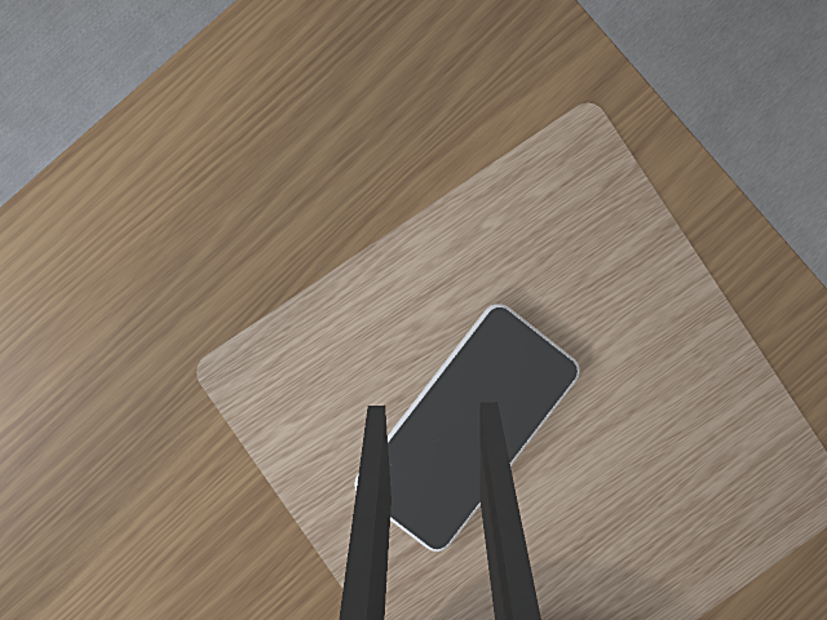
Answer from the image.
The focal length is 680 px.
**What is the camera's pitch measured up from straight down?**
Roughly 3 deg

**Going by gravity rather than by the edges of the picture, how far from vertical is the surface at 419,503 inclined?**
Roughly 90 deg

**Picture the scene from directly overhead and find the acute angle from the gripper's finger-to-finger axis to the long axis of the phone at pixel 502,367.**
Roughly 50 deg

